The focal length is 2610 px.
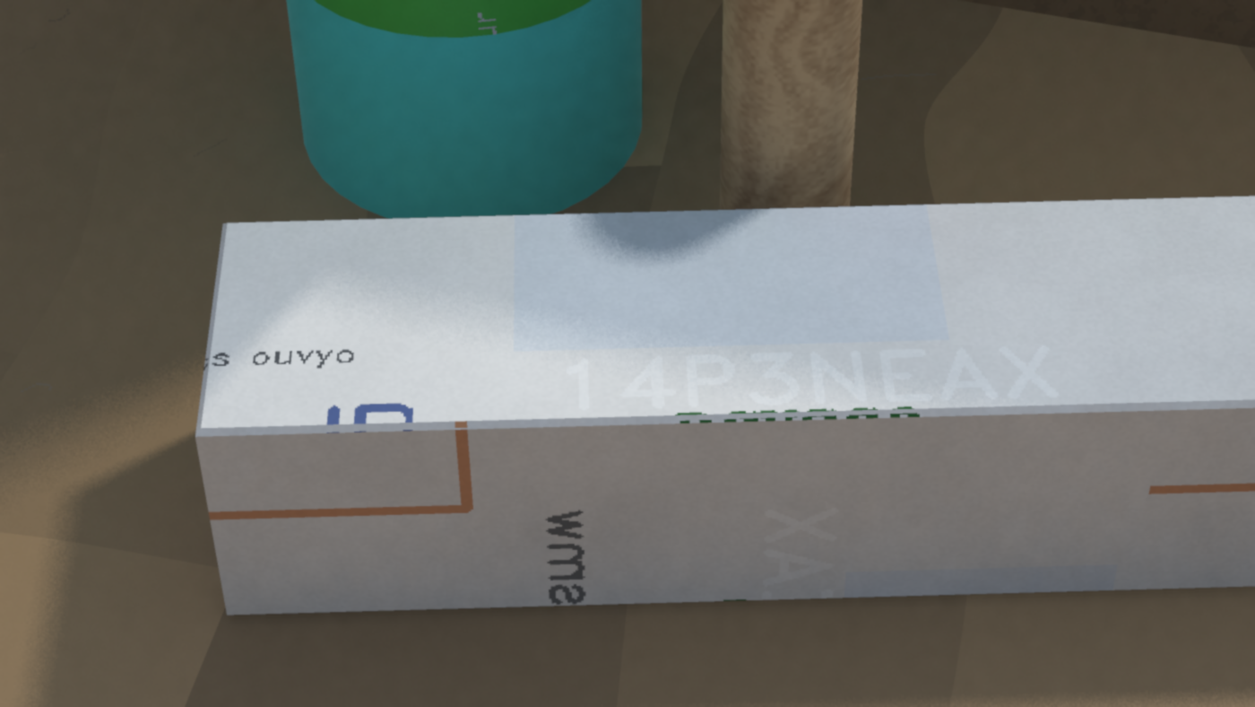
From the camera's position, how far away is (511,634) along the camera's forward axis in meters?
0.375

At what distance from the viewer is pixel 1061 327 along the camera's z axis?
0.365 metres

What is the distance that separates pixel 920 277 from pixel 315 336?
0.086m

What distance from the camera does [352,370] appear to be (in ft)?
1.181

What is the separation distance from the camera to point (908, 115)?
1.512 ft

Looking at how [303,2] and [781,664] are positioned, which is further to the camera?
[303,2]

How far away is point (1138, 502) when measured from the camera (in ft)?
1.202

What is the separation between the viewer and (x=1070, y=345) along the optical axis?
36.2cm

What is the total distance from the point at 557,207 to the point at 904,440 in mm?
106

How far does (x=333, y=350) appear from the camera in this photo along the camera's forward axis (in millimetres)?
363

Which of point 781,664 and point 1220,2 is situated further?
point 1220,2

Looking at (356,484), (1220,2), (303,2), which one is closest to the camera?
(356,484)

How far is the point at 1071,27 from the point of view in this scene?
0.479 metres

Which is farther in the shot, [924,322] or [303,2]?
[303,2]

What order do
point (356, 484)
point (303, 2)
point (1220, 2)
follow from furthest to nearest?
point (1220, 2) > point (303, 2) > point (356, 484)

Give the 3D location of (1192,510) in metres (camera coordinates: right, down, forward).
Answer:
(0.080, 0.022, 0.368)

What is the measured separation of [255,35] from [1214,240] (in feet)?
0.620

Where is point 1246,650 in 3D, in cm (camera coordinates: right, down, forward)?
(8.8, 4.2, 37.1)

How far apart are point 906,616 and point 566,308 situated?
0.066 m

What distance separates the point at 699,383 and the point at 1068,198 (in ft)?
0.369

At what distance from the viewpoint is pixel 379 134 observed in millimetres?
429

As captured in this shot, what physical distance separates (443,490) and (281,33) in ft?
0.484

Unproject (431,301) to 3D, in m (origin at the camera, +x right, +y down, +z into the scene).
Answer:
(-0.028, -0.007, 0.370)
